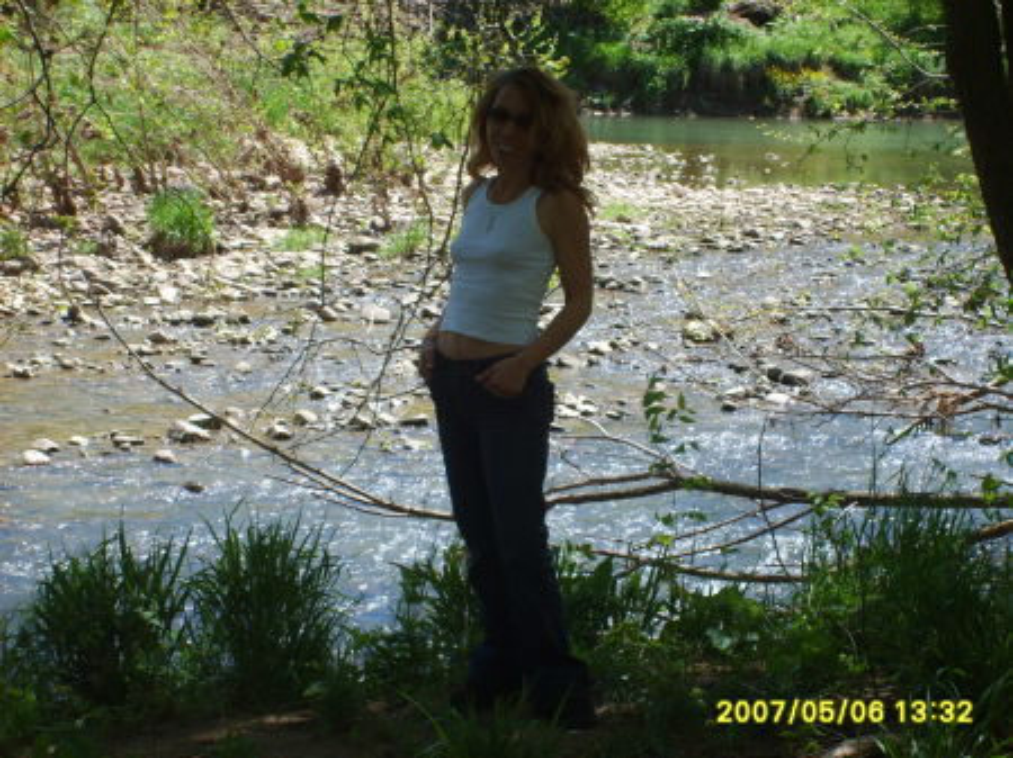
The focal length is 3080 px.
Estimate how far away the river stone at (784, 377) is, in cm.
1852.7
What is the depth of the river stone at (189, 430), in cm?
1830.7
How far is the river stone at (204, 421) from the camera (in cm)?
1887.7
